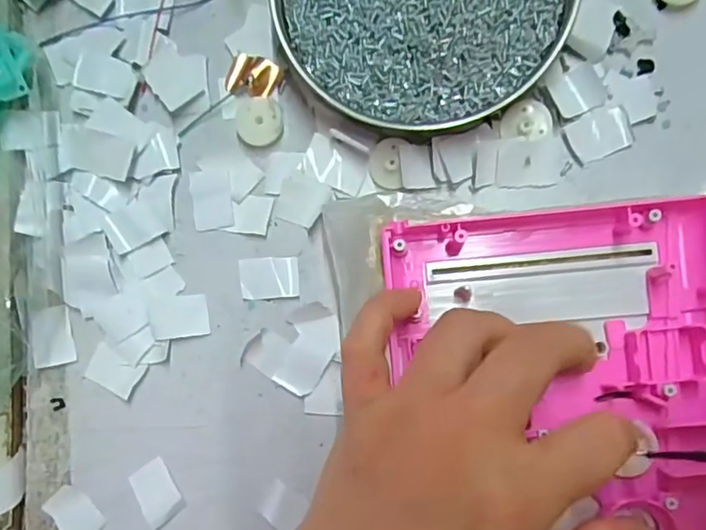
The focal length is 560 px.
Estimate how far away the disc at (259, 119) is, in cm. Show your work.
Opposite edges: (259, 96), (259, 147)
Actual span ≈ 2.5 cm
Apparent span = 147 − 96 = 51 px
Distance from the camera = focal length × actual span / apparent span = 560 × 2.5 / 51 = 27.5 cm
